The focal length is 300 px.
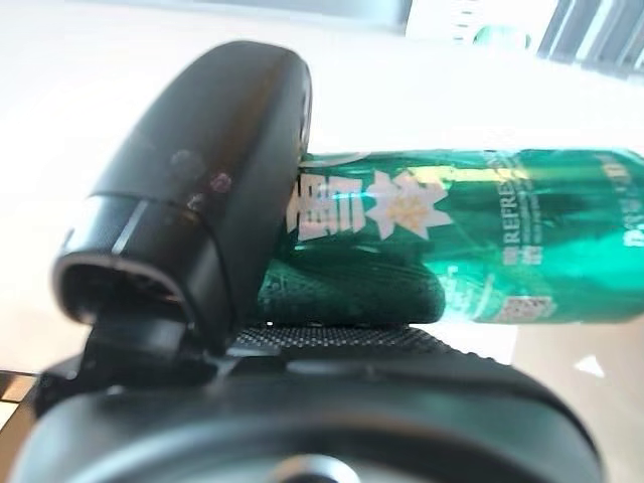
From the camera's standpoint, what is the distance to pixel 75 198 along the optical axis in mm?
341

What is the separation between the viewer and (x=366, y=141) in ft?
0.89

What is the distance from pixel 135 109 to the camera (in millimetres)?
278

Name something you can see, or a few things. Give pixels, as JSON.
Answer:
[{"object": "can", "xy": [483, 231]}]

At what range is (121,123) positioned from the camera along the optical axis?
286 mm

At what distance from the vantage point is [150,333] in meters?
0.05

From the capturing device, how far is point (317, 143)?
0.28 m
